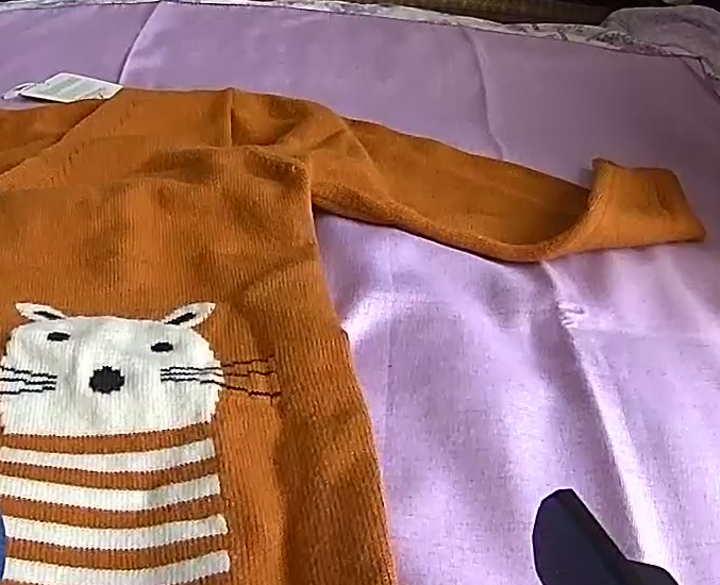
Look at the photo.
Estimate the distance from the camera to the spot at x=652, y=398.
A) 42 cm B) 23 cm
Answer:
B
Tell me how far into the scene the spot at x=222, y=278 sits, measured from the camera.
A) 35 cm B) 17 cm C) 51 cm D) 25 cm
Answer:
D
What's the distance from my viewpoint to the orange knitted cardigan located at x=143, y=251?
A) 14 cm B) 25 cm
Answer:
B
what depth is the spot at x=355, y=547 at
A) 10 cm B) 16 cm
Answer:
B
